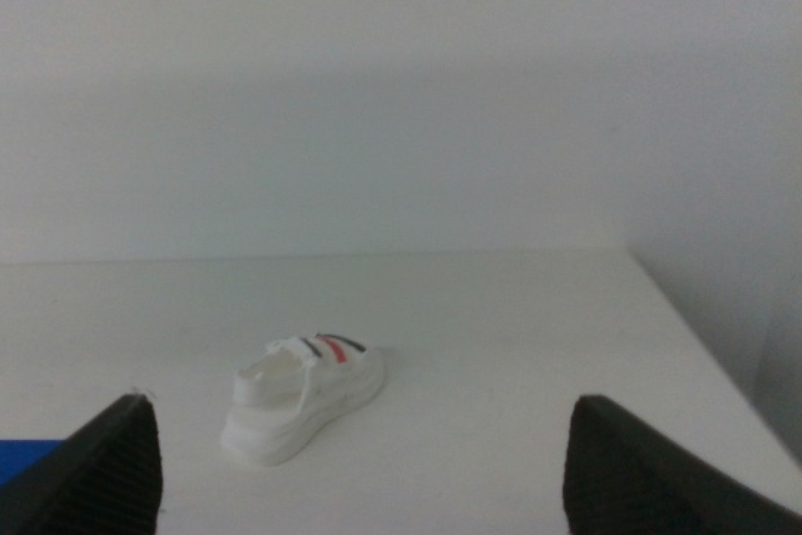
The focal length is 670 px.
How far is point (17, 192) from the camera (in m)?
0.66
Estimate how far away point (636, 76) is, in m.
0.58
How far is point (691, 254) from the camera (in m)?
0.65
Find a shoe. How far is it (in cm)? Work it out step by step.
Position in the image: (300, 393)
Edges: (221, 444), (357, 344)
Size in the image = √((357 − 221)² + (444 − 344)²) = 169 px
True size ≈ 11.3 cm
Distance = focal length × true size / size in the image = 670 × 11.3 / 169 = 44.8 cm
